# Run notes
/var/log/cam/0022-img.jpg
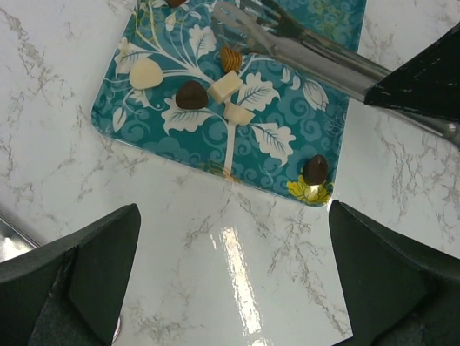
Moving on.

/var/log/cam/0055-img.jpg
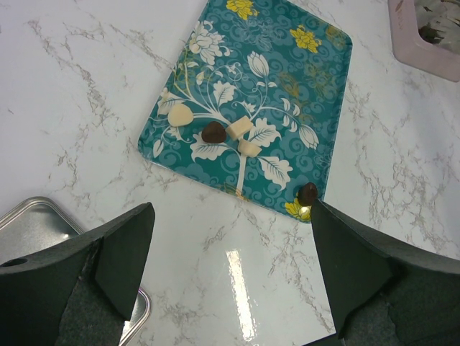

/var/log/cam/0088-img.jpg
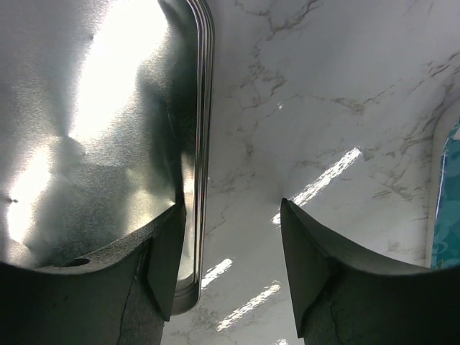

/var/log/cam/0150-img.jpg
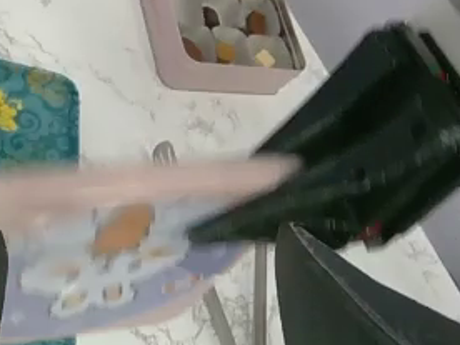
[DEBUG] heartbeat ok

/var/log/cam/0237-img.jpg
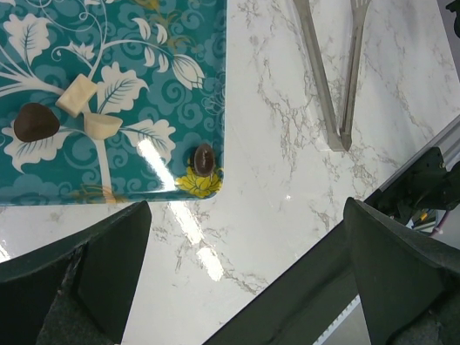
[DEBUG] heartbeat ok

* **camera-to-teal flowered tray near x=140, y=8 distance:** 34.8 centimeters
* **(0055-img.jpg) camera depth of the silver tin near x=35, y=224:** 30.4 centimeters
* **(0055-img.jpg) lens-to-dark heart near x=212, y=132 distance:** 37.1 centimeters
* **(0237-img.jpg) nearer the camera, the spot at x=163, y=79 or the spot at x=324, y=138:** The spot at x=163, y=79
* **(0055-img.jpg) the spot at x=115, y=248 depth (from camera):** 10.2 centimeters
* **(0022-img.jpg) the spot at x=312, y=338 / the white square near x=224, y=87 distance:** 28.2 centimeters
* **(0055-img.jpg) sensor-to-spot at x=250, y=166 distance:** 39.7 centimeters
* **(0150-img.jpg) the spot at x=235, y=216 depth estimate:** 29.5 centimeters
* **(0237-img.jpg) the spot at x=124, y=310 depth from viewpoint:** 12.2 centimeters
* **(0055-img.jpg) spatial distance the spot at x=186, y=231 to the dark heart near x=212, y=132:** 13.2 centimeters
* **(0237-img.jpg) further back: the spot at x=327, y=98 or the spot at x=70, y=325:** The spot at x=327, y=98
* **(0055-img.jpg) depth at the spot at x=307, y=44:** 49.8 centimeters
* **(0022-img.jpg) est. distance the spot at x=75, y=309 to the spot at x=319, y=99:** 37.6 centimeters
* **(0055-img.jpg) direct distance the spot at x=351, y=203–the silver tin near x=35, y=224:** 42.0 centimeters
